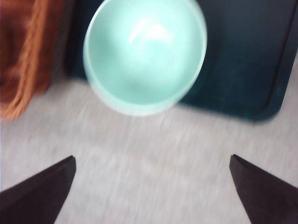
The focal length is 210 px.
1. What is the distance that the fingertips are from the bowl at x=145, y=53? Use a full sentence.
The distance separating the bowl at x=145, y=53 from the fingertips is 165 mm.
